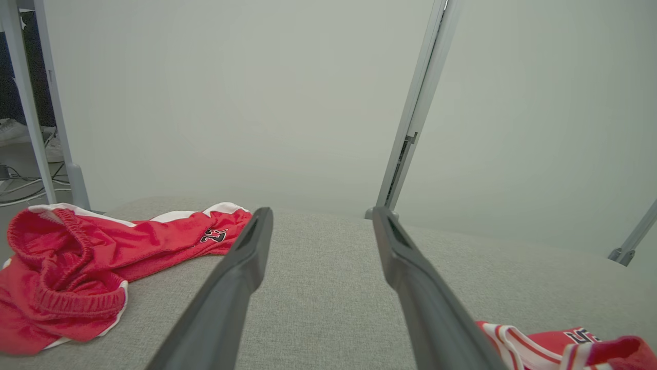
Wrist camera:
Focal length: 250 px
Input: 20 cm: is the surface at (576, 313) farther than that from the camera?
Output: yep
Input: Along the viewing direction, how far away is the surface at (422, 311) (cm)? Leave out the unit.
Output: 6.5
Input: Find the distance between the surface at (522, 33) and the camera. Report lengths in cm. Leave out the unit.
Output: 62.6
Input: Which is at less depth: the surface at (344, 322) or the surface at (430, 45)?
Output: surface at (344, 322)
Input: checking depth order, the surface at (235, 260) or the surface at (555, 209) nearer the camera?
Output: surface at (235, 260)
